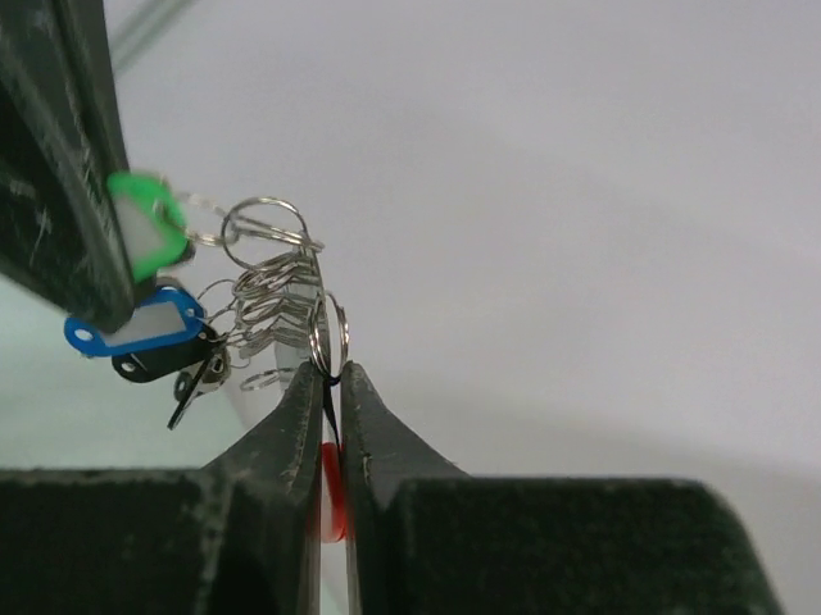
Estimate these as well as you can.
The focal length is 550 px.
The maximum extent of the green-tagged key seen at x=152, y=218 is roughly two centimetres.
